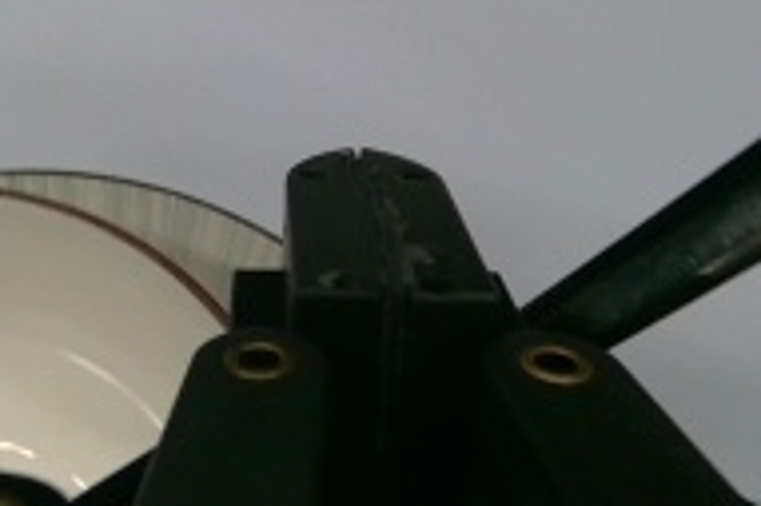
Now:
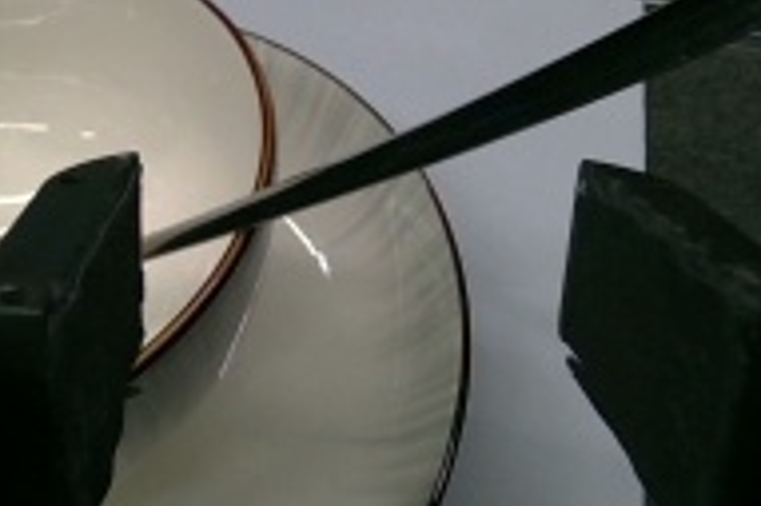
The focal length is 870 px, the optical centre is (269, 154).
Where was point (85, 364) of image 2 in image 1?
on the gripper
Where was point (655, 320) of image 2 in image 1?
on the gripper
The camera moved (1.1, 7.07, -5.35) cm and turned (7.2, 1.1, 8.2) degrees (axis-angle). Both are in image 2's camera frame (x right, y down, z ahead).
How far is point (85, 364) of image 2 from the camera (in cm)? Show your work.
In image 1: it moves with the camera, so can't triangulate
Estimated depth ≈ 7.7 cm
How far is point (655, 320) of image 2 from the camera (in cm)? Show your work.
In image 1: it moves with the camera, so can't triangulate
Estimated depth ≈ 8.1 cm
